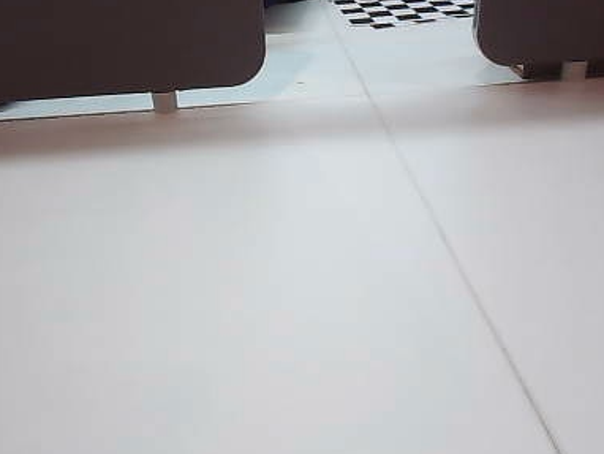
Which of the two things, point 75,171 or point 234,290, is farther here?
point 75,171

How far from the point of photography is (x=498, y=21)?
0.704 metres

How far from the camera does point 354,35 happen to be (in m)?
0.950

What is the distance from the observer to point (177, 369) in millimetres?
355

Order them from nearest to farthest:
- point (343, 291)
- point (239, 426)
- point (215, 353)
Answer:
1. point (239, 426)
2. point (215, 353)
3. point (343, 291)

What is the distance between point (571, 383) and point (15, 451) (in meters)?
0.255

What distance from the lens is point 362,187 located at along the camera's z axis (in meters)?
0.538

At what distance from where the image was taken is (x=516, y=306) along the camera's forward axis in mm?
395

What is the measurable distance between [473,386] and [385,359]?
45 mm

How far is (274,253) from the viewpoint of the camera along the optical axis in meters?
0.455

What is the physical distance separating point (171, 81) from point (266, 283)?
334 mm

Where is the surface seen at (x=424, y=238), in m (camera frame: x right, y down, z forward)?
(0.079, 0.007, 0.467)

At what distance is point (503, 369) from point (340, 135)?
33.3cm

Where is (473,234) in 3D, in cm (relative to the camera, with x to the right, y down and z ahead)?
(11.0, 0.5, 46.7)

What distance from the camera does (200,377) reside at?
13.75 inches

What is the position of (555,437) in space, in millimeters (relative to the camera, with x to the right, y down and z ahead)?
(108, 90, 306)

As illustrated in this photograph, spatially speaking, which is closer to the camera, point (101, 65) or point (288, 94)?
point (101, 65)

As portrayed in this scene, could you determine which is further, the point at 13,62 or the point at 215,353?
the point at 13,62

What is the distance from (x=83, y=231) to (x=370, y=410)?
26.1cm

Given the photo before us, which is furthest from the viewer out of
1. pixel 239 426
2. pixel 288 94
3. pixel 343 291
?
pixel 288 94

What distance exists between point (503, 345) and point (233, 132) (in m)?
0.367

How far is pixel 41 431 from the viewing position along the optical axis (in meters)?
0.319

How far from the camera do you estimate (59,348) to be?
14.70 inches
